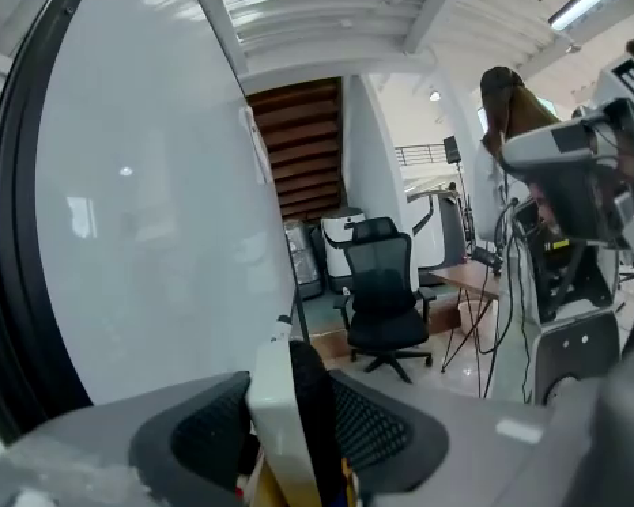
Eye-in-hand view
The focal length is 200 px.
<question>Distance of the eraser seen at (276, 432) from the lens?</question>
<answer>About 0.07m.</answer>
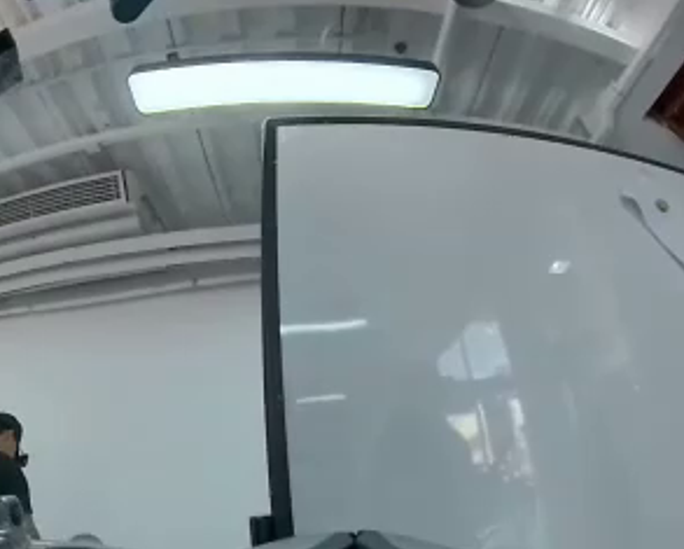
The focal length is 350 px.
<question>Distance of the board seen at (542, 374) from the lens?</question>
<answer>About 0.37m.</answer>
